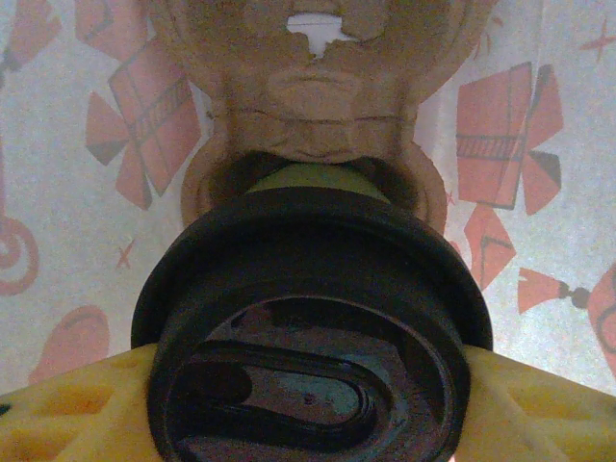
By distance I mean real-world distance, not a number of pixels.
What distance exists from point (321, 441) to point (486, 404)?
0.119 ft

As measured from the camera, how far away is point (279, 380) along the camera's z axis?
0.260 ft

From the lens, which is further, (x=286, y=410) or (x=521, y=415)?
(x=286, y=410)

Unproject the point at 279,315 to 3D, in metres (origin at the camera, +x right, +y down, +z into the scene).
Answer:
(-0.005, 0.016, 0.072)

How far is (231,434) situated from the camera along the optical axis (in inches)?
3.25

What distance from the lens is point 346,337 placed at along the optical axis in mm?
74

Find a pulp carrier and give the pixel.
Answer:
(317, 87)

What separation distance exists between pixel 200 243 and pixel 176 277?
11 millimetres

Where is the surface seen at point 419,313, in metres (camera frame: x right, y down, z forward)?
(0.021, 0.015, 0.070)

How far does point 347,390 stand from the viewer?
0.261ft

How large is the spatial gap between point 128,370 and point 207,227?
0.034m

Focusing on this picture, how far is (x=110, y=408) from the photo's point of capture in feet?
0.214

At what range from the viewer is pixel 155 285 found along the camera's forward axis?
83mm

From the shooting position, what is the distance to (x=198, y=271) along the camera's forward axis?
0.267 feet

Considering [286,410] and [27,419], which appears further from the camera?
[286,410]

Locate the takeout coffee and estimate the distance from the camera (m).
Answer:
(312, 319), 0.073 m

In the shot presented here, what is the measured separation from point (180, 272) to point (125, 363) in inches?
0.87

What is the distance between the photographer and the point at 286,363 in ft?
0.251
